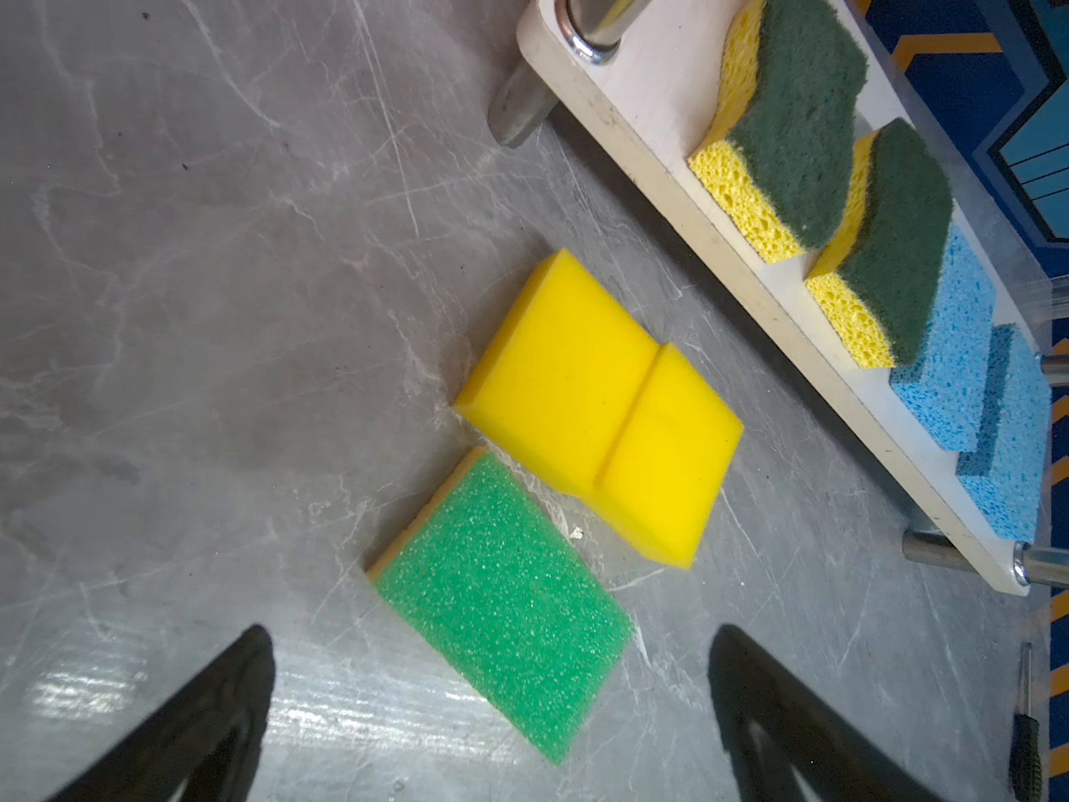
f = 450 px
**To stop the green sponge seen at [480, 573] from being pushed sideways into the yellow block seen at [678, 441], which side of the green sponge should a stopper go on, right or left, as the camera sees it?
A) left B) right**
B

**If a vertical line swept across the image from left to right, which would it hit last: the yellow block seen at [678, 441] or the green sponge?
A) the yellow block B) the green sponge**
A

